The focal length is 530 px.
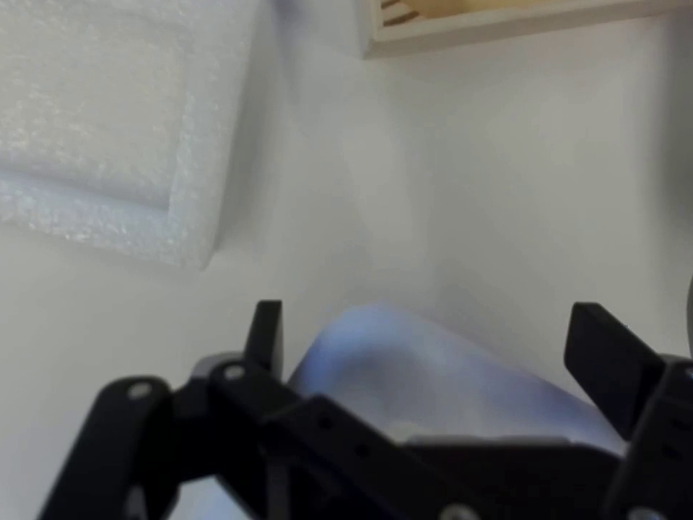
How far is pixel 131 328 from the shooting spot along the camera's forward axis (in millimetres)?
255

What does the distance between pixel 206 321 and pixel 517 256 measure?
0.15m

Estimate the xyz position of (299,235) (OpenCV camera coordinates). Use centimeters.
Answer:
(-2.2, -1.2, 24.8)

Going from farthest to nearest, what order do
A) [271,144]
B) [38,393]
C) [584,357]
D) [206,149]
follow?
[38,393] > [271,144] > [206,149] > [584,357]

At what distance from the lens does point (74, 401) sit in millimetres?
262

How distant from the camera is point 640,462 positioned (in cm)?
8.3

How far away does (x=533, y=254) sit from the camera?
0.26 m

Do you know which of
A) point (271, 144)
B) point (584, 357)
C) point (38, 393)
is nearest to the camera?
point (584, 357)

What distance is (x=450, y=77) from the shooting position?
234 mm

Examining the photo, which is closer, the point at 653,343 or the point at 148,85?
the point at 148,85

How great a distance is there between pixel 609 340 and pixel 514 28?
136mm

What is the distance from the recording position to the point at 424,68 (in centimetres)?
23.3

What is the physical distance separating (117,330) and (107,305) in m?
0.01

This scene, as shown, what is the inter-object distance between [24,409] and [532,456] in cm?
26.1

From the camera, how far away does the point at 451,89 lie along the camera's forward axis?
235 mm

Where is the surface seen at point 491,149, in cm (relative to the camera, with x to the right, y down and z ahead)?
(6.5, -5.0, 24.3)

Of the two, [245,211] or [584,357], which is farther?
[245,211]

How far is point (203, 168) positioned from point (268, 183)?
37mm

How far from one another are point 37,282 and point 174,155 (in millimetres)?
95

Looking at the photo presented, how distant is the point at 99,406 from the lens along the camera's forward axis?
0.10 meters

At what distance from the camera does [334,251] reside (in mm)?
251

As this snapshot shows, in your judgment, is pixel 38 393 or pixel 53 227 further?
pixel 38 393

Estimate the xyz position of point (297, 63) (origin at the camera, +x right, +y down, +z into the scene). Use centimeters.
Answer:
(-2.1, -8.5, 22.9)
